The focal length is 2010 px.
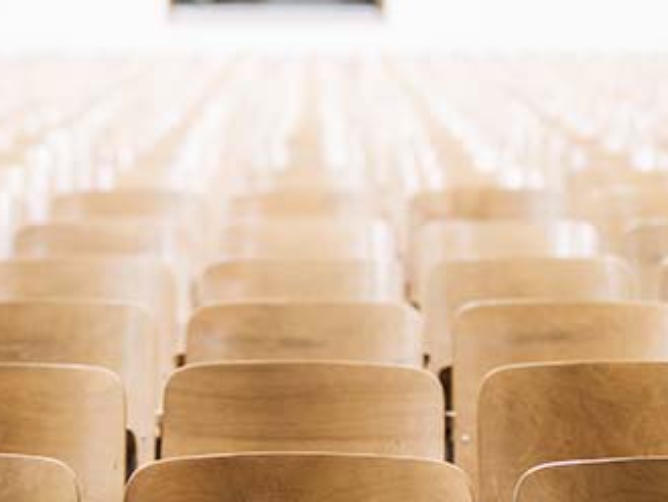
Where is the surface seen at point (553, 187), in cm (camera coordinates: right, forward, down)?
(73, 671, -21)

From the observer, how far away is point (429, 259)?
5.26 m

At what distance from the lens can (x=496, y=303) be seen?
3.97 m

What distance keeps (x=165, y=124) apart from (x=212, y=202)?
9.38 ft

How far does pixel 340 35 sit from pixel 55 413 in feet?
52.4

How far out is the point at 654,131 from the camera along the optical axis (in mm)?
8970

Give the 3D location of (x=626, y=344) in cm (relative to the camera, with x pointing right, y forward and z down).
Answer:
(57, 397, 18)

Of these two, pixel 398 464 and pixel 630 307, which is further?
pixel 630 307

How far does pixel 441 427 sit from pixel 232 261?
4.58 ft

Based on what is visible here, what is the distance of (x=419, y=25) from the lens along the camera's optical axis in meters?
19.0

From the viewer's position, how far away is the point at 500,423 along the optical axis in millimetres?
3282

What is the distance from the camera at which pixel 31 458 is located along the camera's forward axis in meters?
2.61

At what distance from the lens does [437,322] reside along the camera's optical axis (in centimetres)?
456

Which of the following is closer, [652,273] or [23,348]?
[23,348]

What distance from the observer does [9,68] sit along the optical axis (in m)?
14.9

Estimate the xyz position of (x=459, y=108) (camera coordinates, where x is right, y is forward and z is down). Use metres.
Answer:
(0.70, 11.23, -0.79)

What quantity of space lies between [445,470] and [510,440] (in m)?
0.66

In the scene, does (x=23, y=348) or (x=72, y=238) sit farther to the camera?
(x=72, y=238)

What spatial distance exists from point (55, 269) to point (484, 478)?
1.60 meters

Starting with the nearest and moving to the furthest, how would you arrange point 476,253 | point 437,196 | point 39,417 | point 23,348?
point 39,417, point 23,348, point 476,253, point 437,196

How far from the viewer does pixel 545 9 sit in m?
19.0

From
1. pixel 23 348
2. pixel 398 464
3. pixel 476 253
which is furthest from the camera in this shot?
pixel 476 253

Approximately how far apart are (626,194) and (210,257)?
126cm
